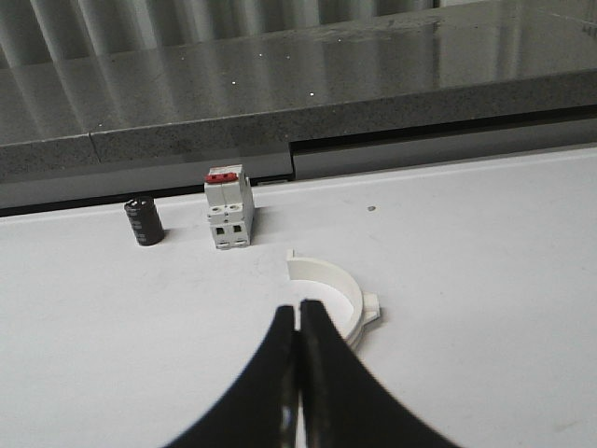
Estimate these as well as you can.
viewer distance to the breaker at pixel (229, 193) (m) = 0.456
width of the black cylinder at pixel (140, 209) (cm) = 2.8
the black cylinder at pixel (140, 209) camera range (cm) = 47.7
